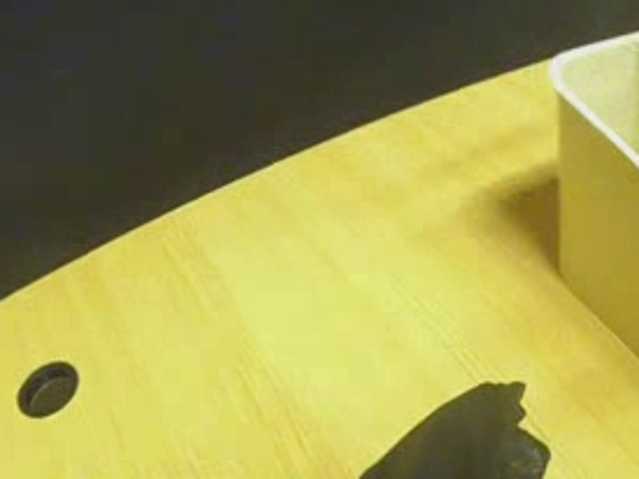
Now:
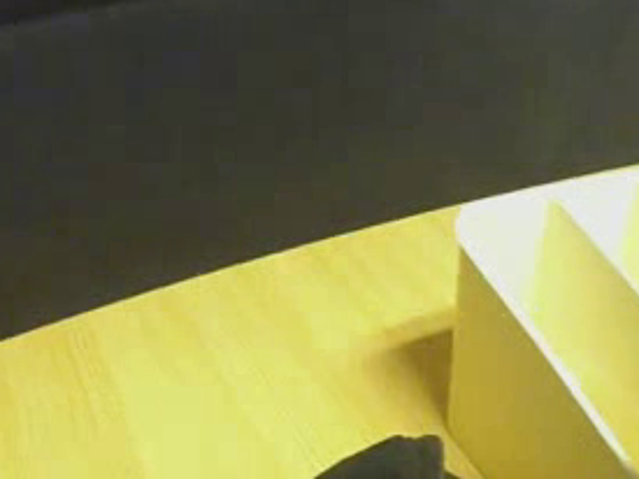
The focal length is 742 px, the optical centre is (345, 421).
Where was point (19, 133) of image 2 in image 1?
[84, 43]
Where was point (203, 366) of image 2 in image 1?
[307, 249]
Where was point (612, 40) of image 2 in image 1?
out of view
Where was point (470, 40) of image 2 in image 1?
out of view
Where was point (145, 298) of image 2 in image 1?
[235, 192]
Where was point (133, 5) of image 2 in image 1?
out of view
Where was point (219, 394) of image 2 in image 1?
[329, 274]
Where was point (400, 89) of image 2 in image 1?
out of view
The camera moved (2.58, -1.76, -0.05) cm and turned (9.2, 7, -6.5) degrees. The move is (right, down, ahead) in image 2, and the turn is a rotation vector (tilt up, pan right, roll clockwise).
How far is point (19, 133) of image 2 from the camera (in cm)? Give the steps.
Match in image 1: (84, 43)
Lens distortion: too large to triangulate
Depth ≈ 45.1 cm
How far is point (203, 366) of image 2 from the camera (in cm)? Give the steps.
Match in image 1: (307, 249)
Lens distortion: too large to triangulate
Depth ≈ 58.9 cm
